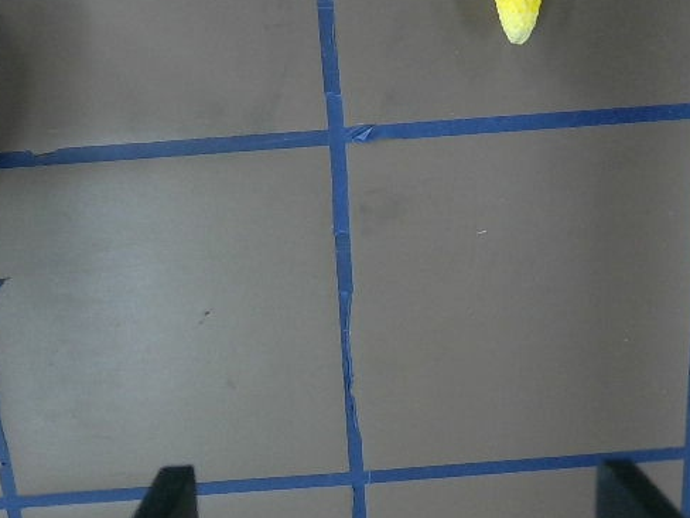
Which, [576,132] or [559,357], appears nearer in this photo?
[576,132]

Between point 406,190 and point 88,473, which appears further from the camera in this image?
point 88,473

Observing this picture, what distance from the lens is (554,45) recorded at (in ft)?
1.303

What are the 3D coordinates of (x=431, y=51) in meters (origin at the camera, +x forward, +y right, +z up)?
(0.396, 0.053, 0.126)

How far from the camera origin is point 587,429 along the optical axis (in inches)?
18.15

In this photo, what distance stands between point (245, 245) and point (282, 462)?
15.6 cm

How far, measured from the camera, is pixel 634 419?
0.460 m

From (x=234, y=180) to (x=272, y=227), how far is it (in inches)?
1.50

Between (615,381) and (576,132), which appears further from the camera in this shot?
(615,381)

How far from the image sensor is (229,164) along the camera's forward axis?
409 millimetres

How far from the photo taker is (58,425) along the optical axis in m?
0.449

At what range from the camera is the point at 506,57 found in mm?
398

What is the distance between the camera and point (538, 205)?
16.59 inches

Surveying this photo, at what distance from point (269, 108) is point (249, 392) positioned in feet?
0.623

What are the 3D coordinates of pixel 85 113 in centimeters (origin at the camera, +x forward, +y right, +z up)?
(39.9, -15.9, 8.9)

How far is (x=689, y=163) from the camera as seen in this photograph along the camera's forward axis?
41.7cm

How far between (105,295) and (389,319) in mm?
187

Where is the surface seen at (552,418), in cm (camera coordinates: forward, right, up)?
(45.8, 14.3, -11.0)

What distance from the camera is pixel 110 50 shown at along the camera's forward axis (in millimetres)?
391

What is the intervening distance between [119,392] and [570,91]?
353mm

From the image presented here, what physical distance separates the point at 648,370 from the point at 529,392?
0.271 ft
